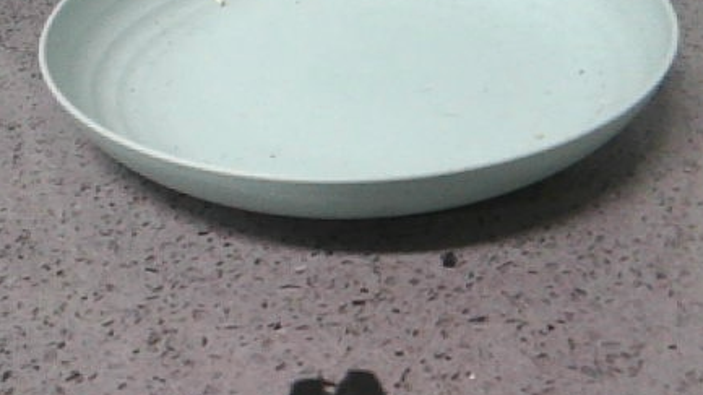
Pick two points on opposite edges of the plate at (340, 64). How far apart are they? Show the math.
Actual size: about 18.6 cm
Opposite edges: (41, 62), (671, 62)
Size in the image = 671 - 41 = 630 px
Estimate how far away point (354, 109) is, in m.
0.259
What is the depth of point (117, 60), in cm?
28.3
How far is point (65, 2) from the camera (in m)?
0.274
